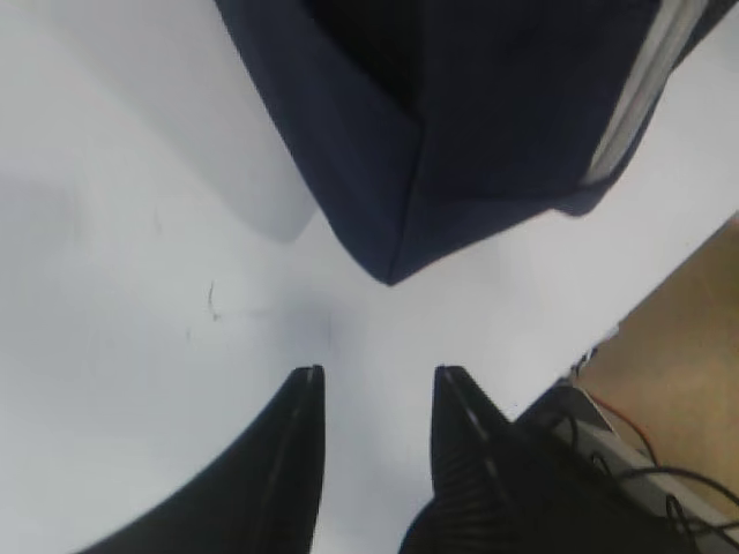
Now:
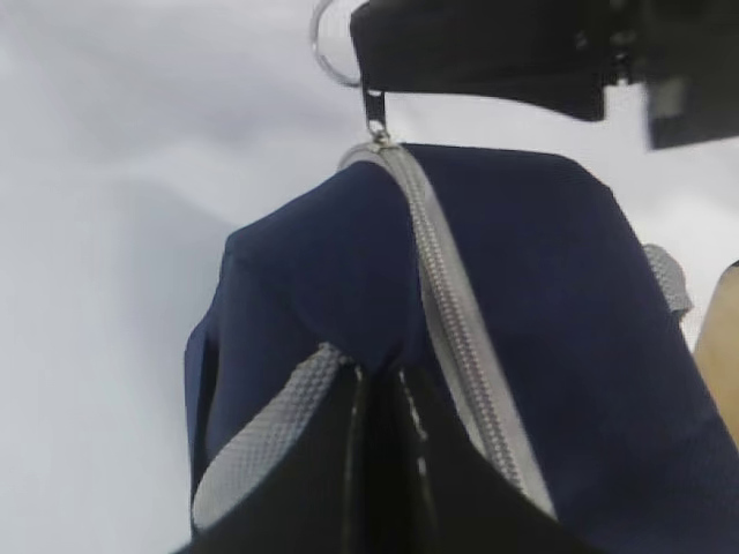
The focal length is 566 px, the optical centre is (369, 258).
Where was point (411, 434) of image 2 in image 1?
on the gripper
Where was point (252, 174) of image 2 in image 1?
out of view
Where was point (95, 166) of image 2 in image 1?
out of view
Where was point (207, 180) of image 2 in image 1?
out of view
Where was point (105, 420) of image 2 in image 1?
[118, 32]
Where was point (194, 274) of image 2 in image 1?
out of view
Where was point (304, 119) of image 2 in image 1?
out of view
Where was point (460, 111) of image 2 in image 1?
out of view
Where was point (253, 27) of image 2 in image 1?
out of view
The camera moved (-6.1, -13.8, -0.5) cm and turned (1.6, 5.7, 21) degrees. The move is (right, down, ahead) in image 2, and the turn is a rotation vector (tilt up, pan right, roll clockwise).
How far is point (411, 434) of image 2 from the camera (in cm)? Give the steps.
In image 1: it moves with the camera, so can't triangulate
Depth ≈ 9.2 cm
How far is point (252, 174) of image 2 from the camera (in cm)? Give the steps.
In image 1: out of view, so can't triangulate
Depth ≈ 35.3 cm
